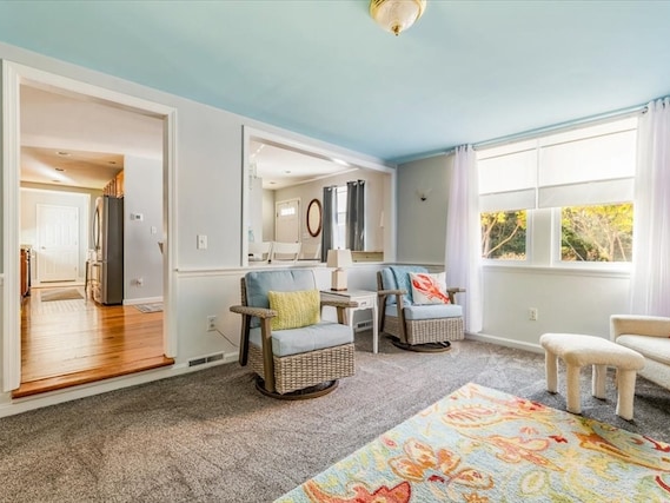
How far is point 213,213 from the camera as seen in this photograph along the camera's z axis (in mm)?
3014

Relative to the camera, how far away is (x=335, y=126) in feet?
11.5

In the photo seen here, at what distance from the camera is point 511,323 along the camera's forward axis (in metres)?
3.81

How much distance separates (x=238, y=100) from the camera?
2.88 metres

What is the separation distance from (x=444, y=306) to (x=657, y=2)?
8.91ft

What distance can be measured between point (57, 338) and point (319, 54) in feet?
12.3

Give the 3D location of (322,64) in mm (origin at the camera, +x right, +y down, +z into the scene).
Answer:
(-94, -1318, 2301)

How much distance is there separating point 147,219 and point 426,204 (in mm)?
4744

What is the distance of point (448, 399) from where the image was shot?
7.82 ft

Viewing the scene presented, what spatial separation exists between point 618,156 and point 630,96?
24.3 inches

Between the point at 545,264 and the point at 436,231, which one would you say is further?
the point at 436,231

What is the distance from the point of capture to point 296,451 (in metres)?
1.74

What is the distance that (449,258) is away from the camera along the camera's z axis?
4.13 meters

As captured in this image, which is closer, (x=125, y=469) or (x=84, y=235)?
(x=125, y=469)

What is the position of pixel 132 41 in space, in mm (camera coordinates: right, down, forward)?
(-1277, -1319, 2032)

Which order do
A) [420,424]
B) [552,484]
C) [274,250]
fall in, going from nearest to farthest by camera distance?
1. [552,484]
2. [420,424]
3. [274,250]

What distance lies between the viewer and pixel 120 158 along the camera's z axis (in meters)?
5.43

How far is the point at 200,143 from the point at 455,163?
9.71ft

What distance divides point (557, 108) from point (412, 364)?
2726 millimetres

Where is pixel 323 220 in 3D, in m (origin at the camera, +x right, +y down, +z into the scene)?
(-0.24, -0.61, 6.51)

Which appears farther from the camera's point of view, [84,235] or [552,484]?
[84,235]

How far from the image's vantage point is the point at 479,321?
3.93 m

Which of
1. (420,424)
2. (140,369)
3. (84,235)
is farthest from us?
(84,235)
